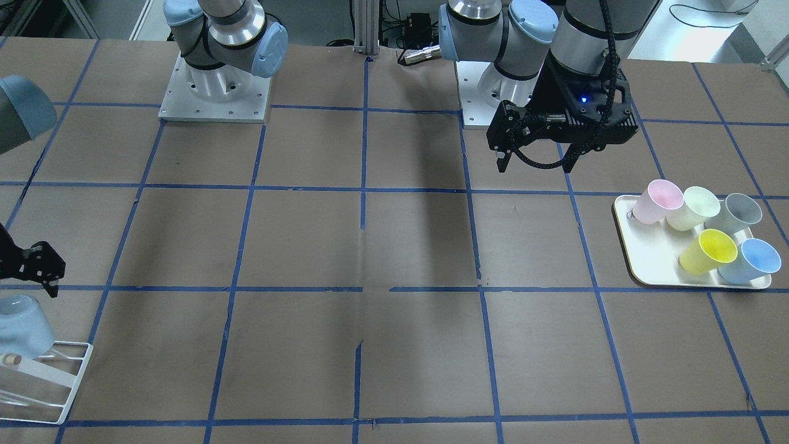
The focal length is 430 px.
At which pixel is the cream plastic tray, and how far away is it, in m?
(652, 250), 0.922 m
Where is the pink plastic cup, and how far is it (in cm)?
(659, 197), 94.2 cm
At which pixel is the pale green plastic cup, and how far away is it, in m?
(700, 204), 0.930 m
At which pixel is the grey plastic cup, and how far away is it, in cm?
(738, 211), 91.7 cm
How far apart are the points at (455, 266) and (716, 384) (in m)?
0.523
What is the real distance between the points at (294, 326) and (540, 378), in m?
0.462
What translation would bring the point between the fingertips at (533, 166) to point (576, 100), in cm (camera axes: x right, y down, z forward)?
-1.2, -4.2, -17.1
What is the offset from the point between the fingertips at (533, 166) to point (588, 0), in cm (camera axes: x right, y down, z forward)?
-1.5, -12.3, -20.4
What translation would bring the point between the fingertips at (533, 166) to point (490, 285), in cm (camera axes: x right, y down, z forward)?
-0.1, 20.3, 26.9
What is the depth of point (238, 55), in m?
0.881
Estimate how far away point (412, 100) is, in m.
1.109
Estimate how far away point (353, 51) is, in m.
1.179
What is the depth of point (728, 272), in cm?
88.4
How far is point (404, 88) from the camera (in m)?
1.138
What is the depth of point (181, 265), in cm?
86.1
